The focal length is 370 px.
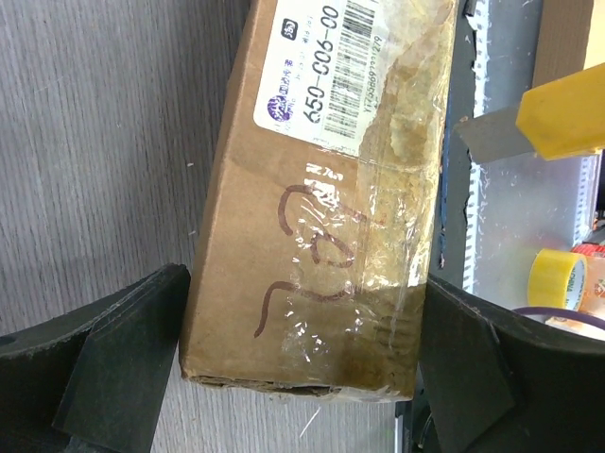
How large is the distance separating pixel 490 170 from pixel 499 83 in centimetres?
8.7

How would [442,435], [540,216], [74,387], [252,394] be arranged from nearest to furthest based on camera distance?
[74,387] < [442,435] < [252,394] < [540,216]

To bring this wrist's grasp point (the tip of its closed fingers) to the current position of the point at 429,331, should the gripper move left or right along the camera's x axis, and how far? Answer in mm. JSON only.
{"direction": "right", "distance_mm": 45}

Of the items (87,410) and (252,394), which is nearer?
(87,410)

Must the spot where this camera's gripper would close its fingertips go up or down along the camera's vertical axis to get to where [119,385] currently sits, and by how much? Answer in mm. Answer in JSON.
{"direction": "down", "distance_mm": 22}

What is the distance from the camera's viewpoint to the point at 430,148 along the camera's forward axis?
0.409ft

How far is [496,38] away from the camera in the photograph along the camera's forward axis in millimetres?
357

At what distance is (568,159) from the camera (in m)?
0.53

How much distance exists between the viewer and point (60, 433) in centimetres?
7.1

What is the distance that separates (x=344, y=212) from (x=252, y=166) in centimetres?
3.1

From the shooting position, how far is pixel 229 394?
0.719 ft

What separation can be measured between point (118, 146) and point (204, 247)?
8.8 cm

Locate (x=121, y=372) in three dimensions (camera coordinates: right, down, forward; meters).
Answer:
(-0.047, 0.037, 0.094)

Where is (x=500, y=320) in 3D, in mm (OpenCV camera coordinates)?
(48, 22, 89)

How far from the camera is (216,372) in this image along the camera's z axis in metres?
0.10

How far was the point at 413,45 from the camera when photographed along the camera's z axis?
0.412ft

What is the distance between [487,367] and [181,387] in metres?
0.17

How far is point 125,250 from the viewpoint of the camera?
6.76 inches

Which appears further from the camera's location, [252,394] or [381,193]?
[252,394]

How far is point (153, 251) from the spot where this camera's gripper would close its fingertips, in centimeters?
7.6

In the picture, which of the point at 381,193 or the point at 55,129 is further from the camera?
the point at 55,129

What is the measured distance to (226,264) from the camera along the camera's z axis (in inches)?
4.12

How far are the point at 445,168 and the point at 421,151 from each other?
0.747 feet

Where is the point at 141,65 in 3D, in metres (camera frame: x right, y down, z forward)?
(-0.073, -0.073, 0.165)

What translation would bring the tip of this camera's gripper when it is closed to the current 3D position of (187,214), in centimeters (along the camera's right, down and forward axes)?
(-5.6, -2.5, 3.9)

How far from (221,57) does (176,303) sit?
12.7 centimetres

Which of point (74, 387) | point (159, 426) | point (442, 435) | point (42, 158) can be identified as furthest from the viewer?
point (159, 426)
